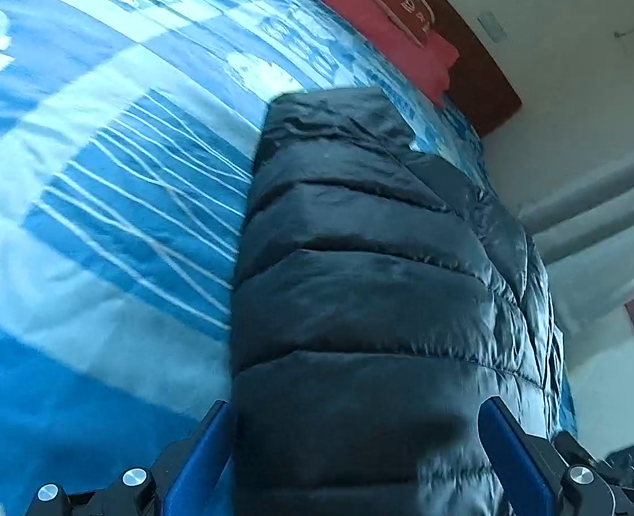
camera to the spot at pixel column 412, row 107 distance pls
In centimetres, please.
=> ~84.1 centimetres
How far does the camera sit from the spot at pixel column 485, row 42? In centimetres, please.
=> ~136.2 centimetres
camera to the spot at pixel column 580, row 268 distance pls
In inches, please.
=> ~28.9 inches
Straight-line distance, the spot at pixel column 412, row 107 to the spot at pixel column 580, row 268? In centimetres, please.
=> ~62.6 centimetres
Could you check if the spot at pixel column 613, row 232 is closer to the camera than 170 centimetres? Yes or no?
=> yes
